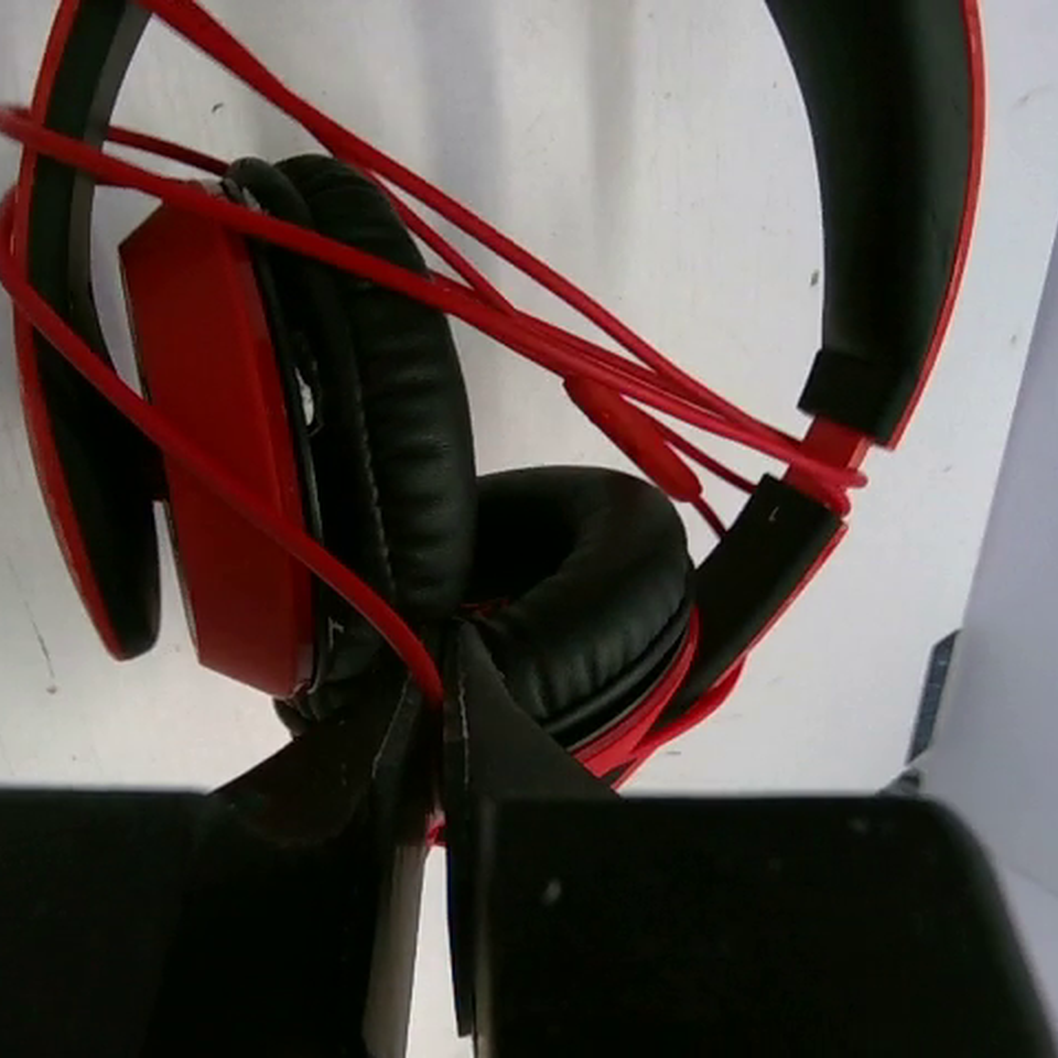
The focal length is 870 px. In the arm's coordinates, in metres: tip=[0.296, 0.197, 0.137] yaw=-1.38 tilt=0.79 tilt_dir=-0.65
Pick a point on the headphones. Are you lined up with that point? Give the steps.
Headphones: at (294, 428)
Where the gripper would land, going straight down: (194, 466)
Gap right in the picture ≈ -0.021 m (measured in the arm's xy plane; from this camera angle, the point appears right of the landing spot)
Gap up in the picture ≈ 0.038 m
Picture right, in the arm's axes = (cos(yaw), sin(yaw)) = (cos(-1.38), sin(-1.38)) = (0.190, -0.982)
Picture up, in the arm's axes = (-sin(yaw), cos(yaw)) = (0.982, 0.190)
Move = gap right · picture right + gap up · picture up = -0.021 · (0.190, -0.982) + 0.038 · (0.982, 0.190) = (0.033, 0.028) m
New position = tip + move = (0.296, 0.197) + (0.033, 0.028) = (0.329, 0.225) m
Length of the move = √(0.033² + 0.028²) = 0.043 m
Lined up (within 0.02 m)? 0.043 ≥ 0.02, so no
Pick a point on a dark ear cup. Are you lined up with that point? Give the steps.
Dark ear cup: at (578, 585)
Where the gripper would land, going straight down: (194, 466)
Gap right in the picture ≈ 0.021 m
Gap up in the picture ≈ 0.008 m (measured in the arm's xy plane; from this camera angle, the point appears below the landing spot)
Picture right, in the arm's axes = (cos(yaw), sin(yaw)) = (cos(-1.38), sin(-1.38)) = (0.190, -0.982)
Picture up, in the arm's axes = (-sin(yaw), cos(yaw)) = (0.982, 0.190)
Move = gap right · picture right + gap up · picture up = 0.021 · (0.190, -0.982) + 0.008 · (0.982, 0.190) = (0.012, -0.019) m
New position = tip + move = (0.296, 0.197) + (0.012, -0.019) = (0.308, 0.178) m
Length of the move = √(0.012² + (-0.019)²) = 0.022 m
Lined up (within 0.02 m)? 0.022 ≥ 0.02, so no
